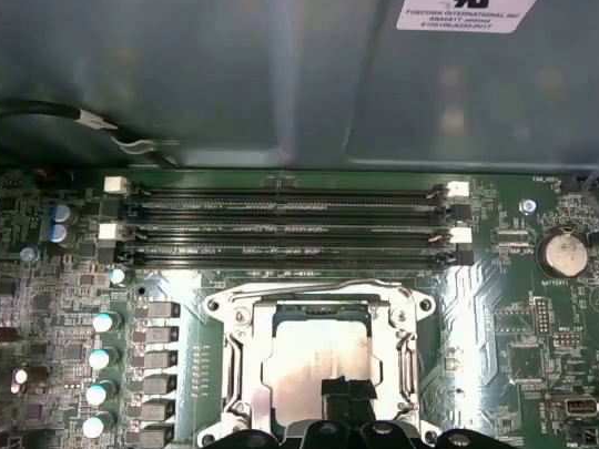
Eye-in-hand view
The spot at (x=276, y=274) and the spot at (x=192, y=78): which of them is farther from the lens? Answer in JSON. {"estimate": "spot at (x=276, y=274)"}
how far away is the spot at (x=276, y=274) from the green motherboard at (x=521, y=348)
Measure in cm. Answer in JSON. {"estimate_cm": 11.7}
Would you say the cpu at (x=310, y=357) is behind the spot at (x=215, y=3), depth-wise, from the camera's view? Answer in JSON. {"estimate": true}
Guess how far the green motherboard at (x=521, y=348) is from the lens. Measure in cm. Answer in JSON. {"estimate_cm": 19.3}
